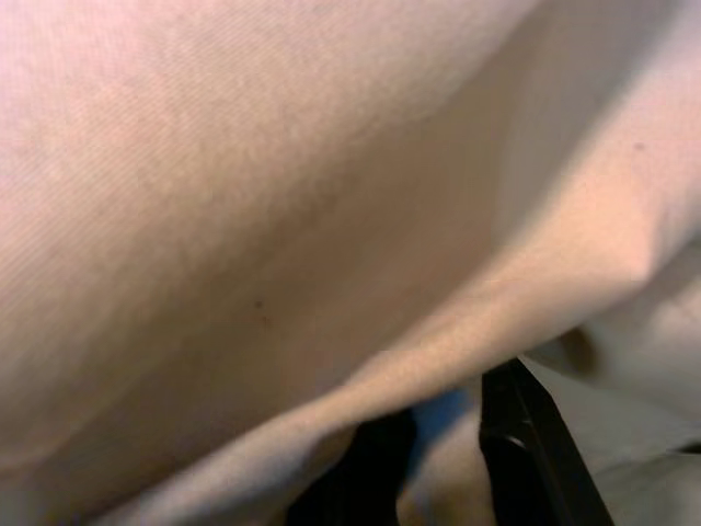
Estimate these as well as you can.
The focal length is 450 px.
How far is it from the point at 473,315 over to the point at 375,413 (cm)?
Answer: Best guess: 2.1 centimetres.
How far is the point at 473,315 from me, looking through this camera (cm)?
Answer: The depth is 6.8 centimetres.
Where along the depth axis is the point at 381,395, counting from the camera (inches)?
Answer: 2.5 inches.
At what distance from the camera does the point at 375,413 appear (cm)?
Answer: 6.5 centimetres.
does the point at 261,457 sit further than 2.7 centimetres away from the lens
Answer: Yes
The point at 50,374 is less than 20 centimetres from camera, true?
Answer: Yes
